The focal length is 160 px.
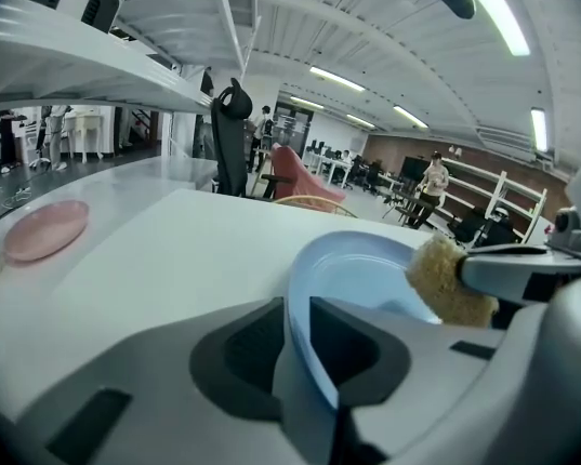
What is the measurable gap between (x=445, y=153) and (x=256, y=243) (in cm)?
574.7

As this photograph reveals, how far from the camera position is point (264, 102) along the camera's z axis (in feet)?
12.447

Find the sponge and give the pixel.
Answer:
[446, 283]

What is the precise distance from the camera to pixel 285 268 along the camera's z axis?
0.192 m

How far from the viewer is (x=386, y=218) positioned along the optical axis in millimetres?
3168

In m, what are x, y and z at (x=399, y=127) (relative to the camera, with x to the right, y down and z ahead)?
(3.707, -3.544, 4.231)

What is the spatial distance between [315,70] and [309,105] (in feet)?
7.981

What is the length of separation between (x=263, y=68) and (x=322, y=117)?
2367 mm

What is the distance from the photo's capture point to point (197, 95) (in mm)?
446

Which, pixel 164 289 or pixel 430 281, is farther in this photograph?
pixel 164 289

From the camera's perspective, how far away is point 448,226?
2.528 metres

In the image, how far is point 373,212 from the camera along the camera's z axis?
3.309 metres

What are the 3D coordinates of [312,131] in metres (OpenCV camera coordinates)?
(0.694, -3.323, 4.758)

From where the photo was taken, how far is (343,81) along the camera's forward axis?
237.2 cm

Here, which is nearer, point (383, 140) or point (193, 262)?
point (193, 262)

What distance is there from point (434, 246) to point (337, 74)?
460.8 cm

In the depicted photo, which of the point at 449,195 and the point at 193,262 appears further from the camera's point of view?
the point at 449,195

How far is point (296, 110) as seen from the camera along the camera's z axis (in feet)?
14.827
